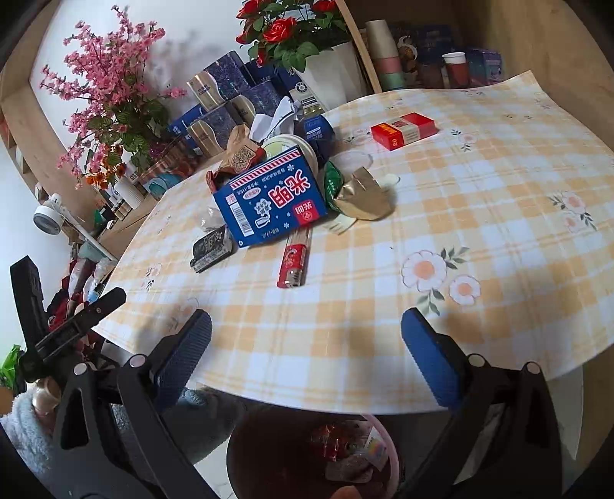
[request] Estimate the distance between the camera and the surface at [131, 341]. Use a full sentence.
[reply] Relative to the camera, the surface at [131, 341] sits at a depth of 277 mm.
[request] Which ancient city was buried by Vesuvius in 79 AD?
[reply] Pompeii.
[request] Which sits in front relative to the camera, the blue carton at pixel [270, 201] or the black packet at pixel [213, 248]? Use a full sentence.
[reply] Looking at the blue carton at pixel [270, 201] and the black packet at pixel [213, 248], what sits nearer the lens is the blue carton.
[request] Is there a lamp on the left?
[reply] Yes, a white one.
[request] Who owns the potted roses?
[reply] Can't tell from the photo.
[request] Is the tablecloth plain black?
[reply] No, it's checked, with flowers on it.
